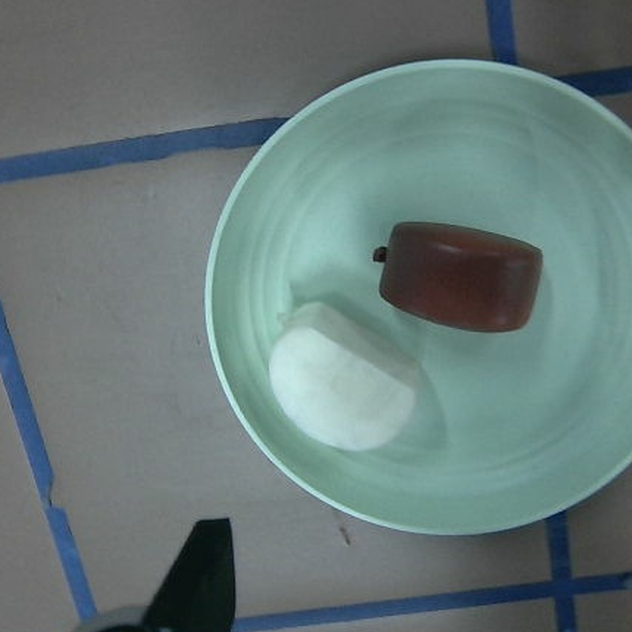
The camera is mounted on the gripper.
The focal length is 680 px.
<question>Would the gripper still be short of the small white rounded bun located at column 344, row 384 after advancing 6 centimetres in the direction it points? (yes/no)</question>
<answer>Yes.</answer>
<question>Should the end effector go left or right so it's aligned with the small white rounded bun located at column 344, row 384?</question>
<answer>left</answer>
